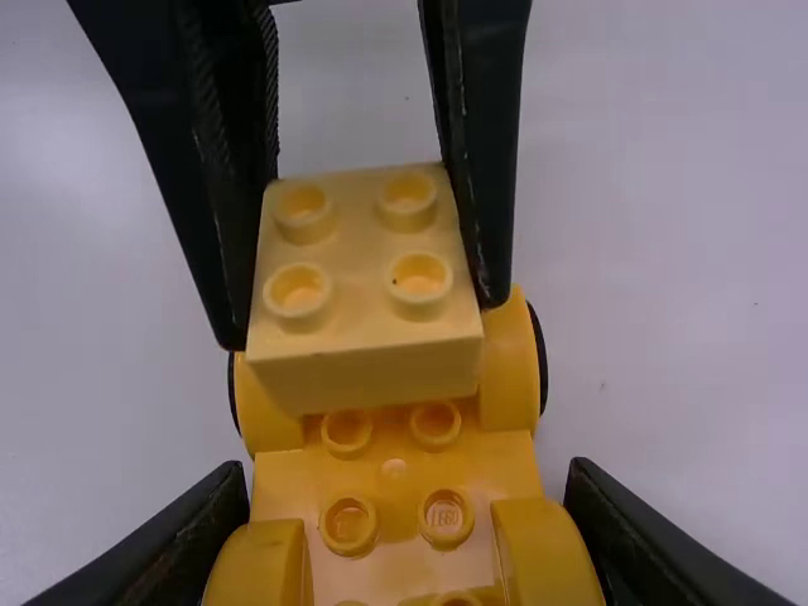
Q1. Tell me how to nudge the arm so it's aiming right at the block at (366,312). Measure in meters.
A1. 0.006 left, then 0.041 up

